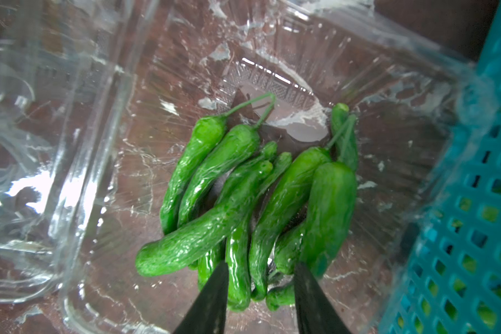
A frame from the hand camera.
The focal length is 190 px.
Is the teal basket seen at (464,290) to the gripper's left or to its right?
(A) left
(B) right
(B) right
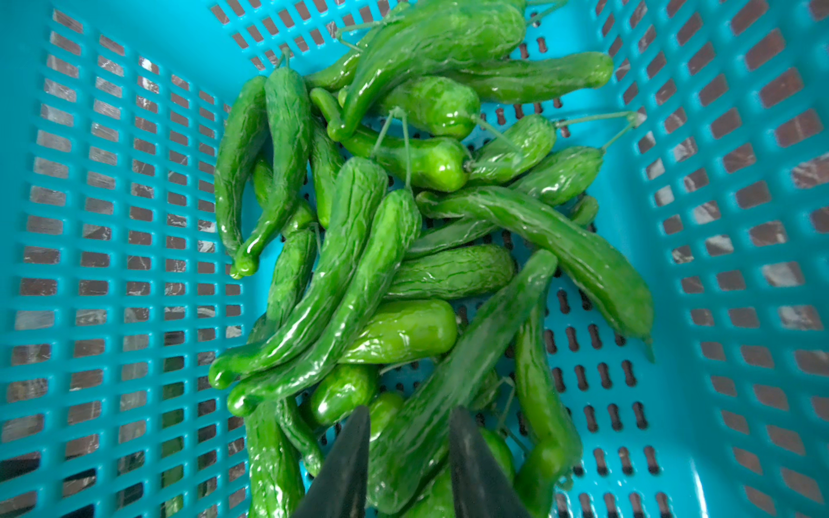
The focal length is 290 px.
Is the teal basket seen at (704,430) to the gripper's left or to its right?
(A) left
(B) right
(B) right
